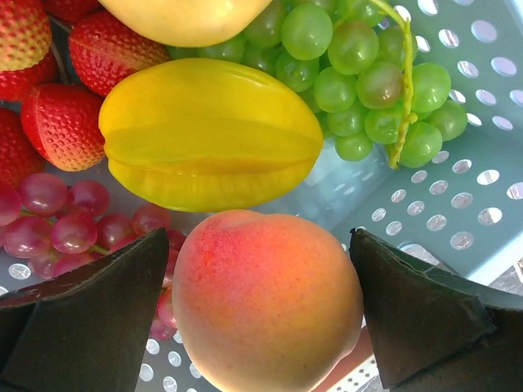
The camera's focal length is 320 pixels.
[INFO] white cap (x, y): not in the image
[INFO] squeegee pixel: no squeegee in this image
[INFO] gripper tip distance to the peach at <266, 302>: 5.8 cm
